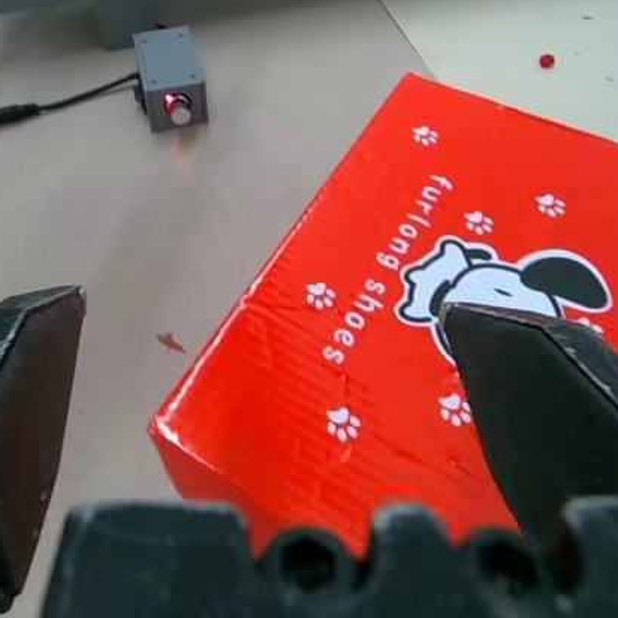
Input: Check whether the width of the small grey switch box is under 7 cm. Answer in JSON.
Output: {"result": true}
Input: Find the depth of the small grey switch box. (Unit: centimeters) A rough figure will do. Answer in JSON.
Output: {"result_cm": 36}
